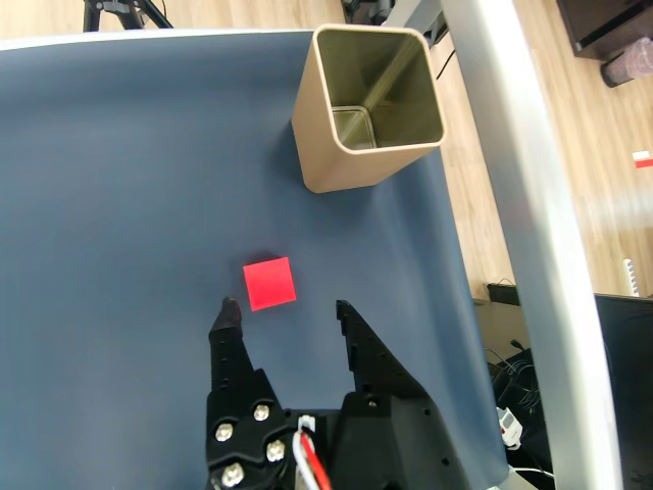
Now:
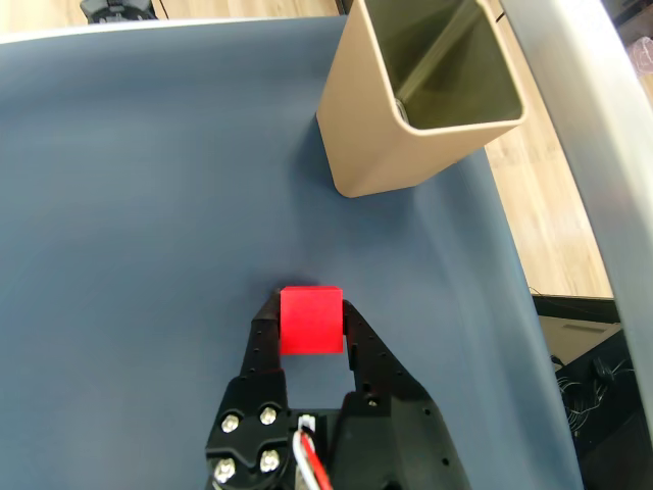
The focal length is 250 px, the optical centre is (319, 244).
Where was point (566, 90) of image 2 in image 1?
[489, 117]
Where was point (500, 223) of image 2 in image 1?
[447, 220]
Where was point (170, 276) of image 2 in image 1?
[161, 253]
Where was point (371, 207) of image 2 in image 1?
[336, 203]
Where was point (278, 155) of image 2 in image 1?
[256, 154]
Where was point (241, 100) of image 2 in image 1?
[225, 103]
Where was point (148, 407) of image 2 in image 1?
[143, 357]
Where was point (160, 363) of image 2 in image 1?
[153, 323]
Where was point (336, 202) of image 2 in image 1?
[305, 197]
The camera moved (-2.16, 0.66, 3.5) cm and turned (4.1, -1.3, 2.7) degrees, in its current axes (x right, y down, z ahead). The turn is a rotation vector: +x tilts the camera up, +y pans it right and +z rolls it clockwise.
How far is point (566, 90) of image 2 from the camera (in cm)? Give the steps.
In image 1: (489, 117)
Lens distortion: small
With the camera's turn undone = (489, 117) rotated by (-4.1, 1.3, -2.7) degrees = (486, 129)
Parallax in x = 486 - 566 = -80 px
Pixels from centre = 486 - 319 = 167 px
Depth = (focal length × move right - pixels from centre × move ahead) / parallax = (250 × (-2.16) - 167 × 3.5) / (-80) = (-540 - 584.5) / (-80) = -1124.5 / (-80) = 14.1 cm
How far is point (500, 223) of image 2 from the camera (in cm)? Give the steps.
In image 1: (447, 220)
Lens distortion: small
With the camera's turn undone = (447, 220) rotated by (-4.1, 1.3, -2.7) degrees = (453, 232)
Parallax in x = 453 - 500 = -47 px
Pixels from centre = 453 - 319 = 134 px
Depth = (focal length × move right - pixels from centre × move ahead) / parallax = (250 × (-2.16) - 134 × 3.5) / (-47) = (-540 - 469) / (-47) = -1009 / (-47) = 21.5 cm
